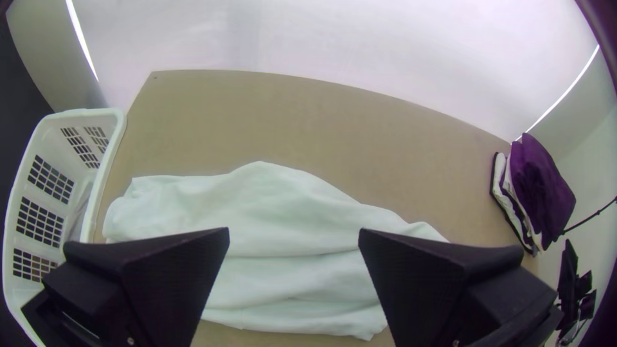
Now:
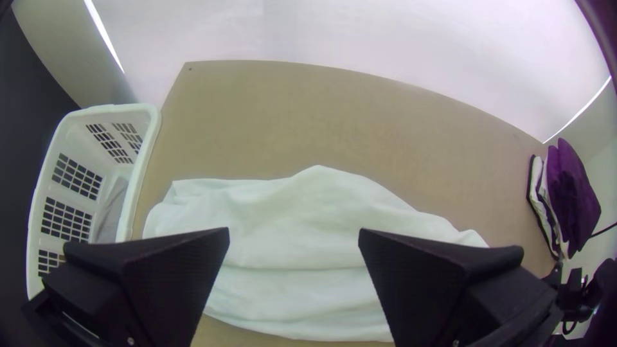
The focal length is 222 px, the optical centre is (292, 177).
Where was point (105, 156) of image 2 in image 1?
[77, 160]
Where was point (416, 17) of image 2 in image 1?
[370, 24]
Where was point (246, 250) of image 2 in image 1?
hidden
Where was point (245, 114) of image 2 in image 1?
[199, 117]
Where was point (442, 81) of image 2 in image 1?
[399, 86]
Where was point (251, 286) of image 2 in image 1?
hidden
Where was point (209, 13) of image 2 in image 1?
[177, 24]
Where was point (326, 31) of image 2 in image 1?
[283, 41]
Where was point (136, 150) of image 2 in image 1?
[103, 152]
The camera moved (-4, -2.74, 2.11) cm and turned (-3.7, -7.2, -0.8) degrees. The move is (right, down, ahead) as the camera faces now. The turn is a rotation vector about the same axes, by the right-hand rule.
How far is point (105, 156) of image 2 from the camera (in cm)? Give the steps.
In image 1: (77, 160)
Lens distortion: too large to triangulate
Depth: about 48.8 cm
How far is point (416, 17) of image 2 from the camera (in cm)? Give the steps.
In image 1: (370, 24)
Lens distortion: too large to triangulate
Depth: about 35.9 cm
